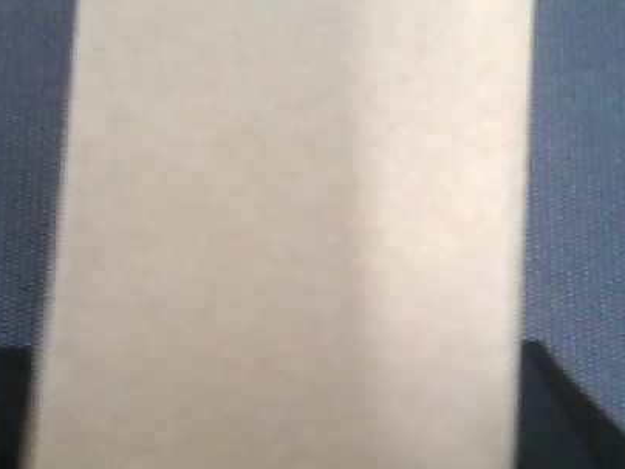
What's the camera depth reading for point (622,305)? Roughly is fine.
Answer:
Around 251 millimeters
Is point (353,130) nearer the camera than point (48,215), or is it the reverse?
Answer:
Point (353,130)
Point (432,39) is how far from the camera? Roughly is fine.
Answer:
Around 81 millimeters
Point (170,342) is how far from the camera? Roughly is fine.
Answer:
Around 75 millimeters
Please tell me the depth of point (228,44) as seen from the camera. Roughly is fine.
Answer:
Around 78 millimeters
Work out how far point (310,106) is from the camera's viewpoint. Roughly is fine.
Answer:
Around 78 millimeters
